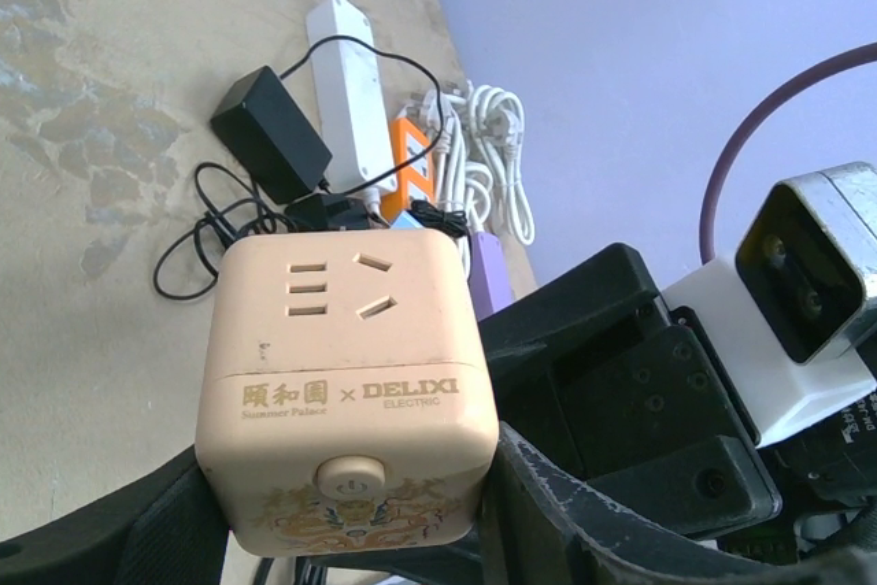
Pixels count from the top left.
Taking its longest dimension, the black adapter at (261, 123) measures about 3.1 inches.
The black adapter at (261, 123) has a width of 2.0 inches.
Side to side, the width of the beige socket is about 2.1 inches.
